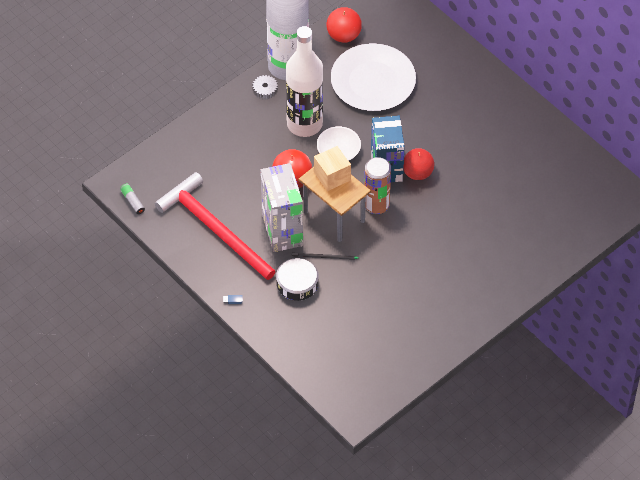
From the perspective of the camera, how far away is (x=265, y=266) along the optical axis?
193.53 inches

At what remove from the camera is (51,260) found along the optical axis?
19.708ft

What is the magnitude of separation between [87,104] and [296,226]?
1.509 meters

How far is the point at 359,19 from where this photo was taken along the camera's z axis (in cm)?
524.0

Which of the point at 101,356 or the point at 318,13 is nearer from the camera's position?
the point at 101,356

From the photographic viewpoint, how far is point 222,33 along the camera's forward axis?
6.410 meters

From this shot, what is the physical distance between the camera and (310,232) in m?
4.993

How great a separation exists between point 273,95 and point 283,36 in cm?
15.3

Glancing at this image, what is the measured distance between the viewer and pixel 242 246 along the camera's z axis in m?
4.943

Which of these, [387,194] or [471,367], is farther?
[471,367]

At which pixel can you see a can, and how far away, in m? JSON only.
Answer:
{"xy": [378, 185], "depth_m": 4.929}

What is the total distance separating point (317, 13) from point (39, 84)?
757mm

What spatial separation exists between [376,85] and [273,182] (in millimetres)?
449

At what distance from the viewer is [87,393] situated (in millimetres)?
5795

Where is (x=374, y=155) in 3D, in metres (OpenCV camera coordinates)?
(0.112, -0.174, 5.024)

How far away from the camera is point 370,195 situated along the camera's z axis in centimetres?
496.5

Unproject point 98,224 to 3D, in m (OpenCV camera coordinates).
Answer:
(-0.550, -0.039, 6.068)
